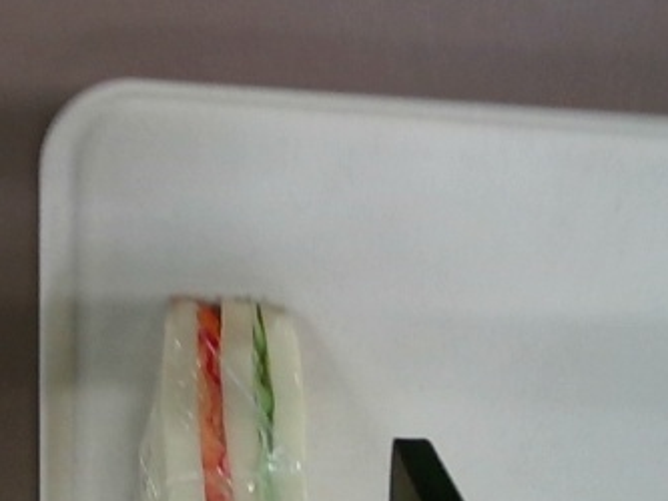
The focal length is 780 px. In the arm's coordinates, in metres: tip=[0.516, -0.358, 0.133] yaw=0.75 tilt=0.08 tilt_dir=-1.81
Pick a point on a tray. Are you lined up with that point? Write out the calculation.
Tray: at (580, 289)
Where the gripper would land: (216, 265)
Offset right in the image ≈ 0.134 m
Offset up in the image ≈ -0.009 m
Image right, in the arm's axes = (cos(yaw), sin(yaw)) = (cos(0.75), sin(0.75)) = (0.732, 0.682)
Image up, in the arm's axes = (-sin(yaw), cos(yaw)) = (-0.682, 0.732)
Move = offset right × image right + offset up × image up = 0.134 × (0.732, 0.682) + (-0.009) × (-0.682, 0.732) = (0.104, 0.085) m
Goal = tip + move = (0.516, -0.358) + (0.104, 0.085) = (0.620, -0.273) m
Distance to move = √(0.104² + 0.085²) = 0.134 m
Lined up (within 0.02 m)? 0.134 ≥ 0.02, so no
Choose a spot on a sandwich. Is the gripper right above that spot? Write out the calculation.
Sandwich: at (225, 481)
Where the gripper would land: (216, 265)
Offset right in the image ≈ 0.006 m
Offset up in the image ≈ -0.059 m
Image right, in the arm's axes = (cos(yaw), sin(yaw)) = (cos(0.75), sin(0.75)) = (0.732, 0.682)
Image up, in the arm's axes = (-sin(yaw), cos(yaw)) = (-0.682, 0.732)
Move = offset right × image right + offset up × image up = 0.006 × (0.732, 0.682) + (-0.059) × (-0.682, 0.732) = (0.045, -0.039) m
Goal = tip + move = (0.516, -0.358) + (0.045, -0.039) = (0.561, -0.397) m
Distance to move = √(0.045² + (-0.039)²) = 0.060 m
Lined up (within 0.02 m)? 0.060 ≥ 0.02, so no
